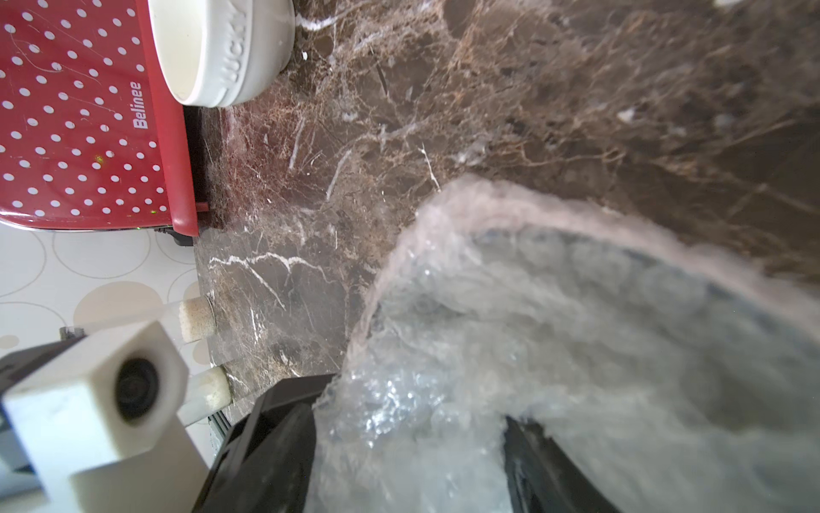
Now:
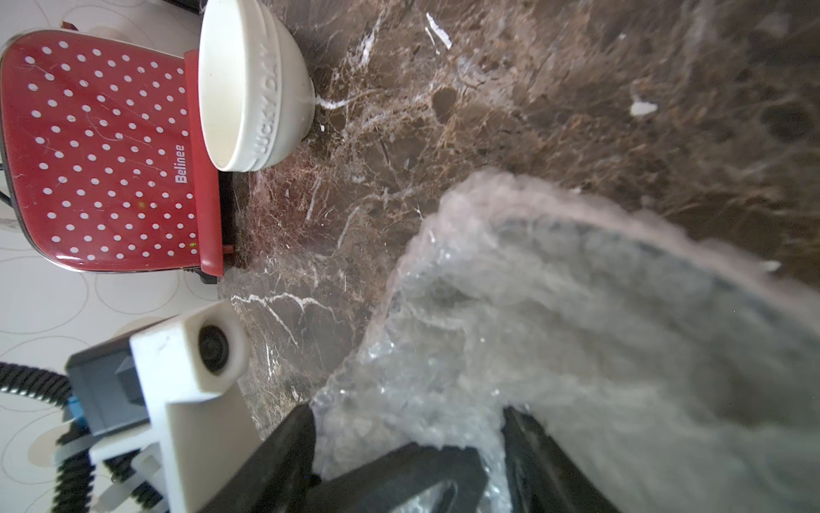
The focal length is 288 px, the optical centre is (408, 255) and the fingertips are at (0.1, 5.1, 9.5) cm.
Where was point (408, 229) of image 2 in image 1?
[410, 174]
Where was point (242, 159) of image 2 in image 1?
[206, 95]
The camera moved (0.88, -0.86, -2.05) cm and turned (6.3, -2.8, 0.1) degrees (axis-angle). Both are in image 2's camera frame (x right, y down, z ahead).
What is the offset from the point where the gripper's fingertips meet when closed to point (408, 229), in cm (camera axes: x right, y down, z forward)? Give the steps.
Match in image 1: (410, 174)
Lens distortion: small, but non-square pixels can throw off triangulation
Depth by eye ≈ 17.7 cm
Right of the camera = (x - centre x) * depth / focal length = (408 - 408) * 17.7 / 288 = 0.0 cm
Down from the camera = (y - centre y) * depth / focal length = (229 - 255) * 17.7 / 288 = -1.6 cm
Offset = (right, down, depth) - fingertips = (0.0, -1.6, 17.7) - (0.1, 5.1, 9.5) = (-0.1, -6.7, 8.2) cm
Would closing now pinch that exact spot? no
